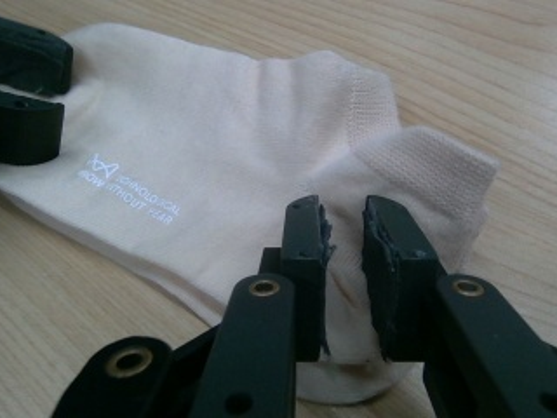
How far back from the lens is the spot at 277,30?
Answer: I'd estimate 17.2cm.
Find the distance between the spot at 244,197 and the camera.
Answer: Maybe 10.5cm.
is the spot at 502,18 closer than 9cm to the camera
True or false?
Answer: false
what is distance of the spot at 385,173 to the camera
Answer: The depth is 9.0cm.
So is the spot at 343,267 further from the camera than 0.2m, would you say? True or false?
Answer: false
